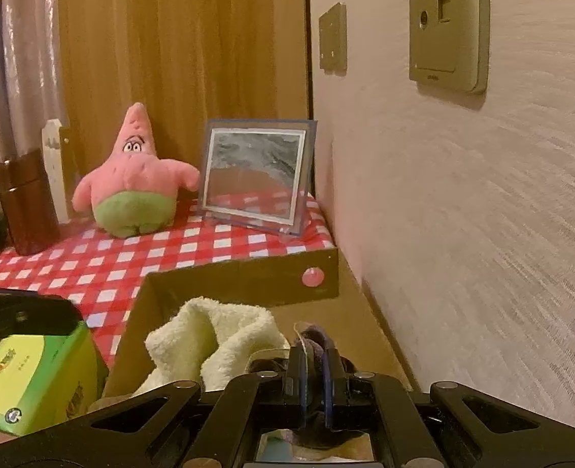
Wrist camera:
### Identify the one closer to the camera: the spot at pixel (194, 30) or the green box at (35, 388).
the green box at (35, 388)

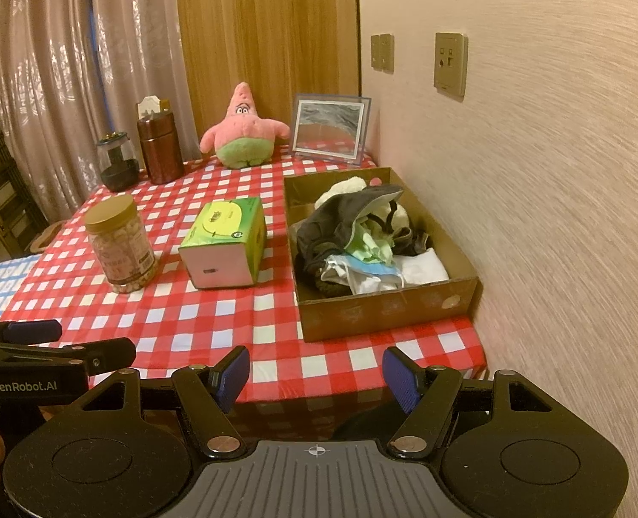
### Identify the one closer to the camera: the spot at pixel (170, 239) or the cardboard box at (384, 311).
the cardboard box at (384, 311)

